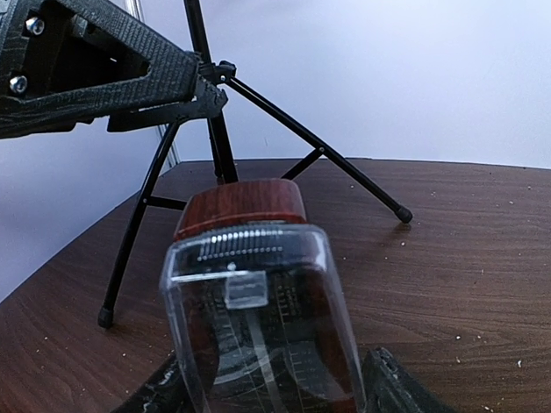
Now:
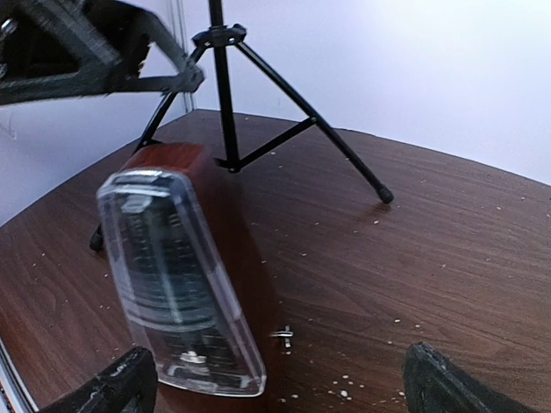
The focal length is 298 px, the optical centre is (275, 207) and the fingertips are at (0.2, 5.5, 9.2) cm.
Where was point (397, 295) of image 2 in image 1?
[449, 312]
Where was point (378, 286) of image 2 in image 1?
[427, 307]
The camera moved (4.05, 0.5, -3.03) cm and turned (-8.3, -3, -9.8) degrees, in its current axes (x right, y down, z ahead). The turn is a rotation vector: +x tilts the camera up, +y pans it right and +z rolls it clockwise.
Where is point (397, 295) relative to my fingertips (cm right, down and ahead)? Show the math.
In image 1: (449, 312)
Lens distortion: too large to triangulate
Depth by eye ≈ 28.2 cm
Right of the camera ≈ 12.7 cm
Down from the camera ≈ 9.2 cm
Offset = (right, down, depth) − fingertips = (12.7, 9.2, 28.2) − (0.2, 5.5, 9.2) = (12.5, 3.7, 19.0) cm
Between the fingers? no
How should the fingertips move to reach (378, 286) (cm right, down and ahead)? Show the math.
In image 1: (427, 307)
Lens distortion: too large to triangulate
Depth by eye ≈ 29.5 cm
Right of the camera ≈ 10.9 cm
Down from the camera ≈ 8.3 cm
Offset = (right, down, depth) − fingertips = (10.9, 8.3, 29.5) − (0.2, 5.5, 9.2) = (10.7, 2.8, 20.3) cm
Between the fingers? no
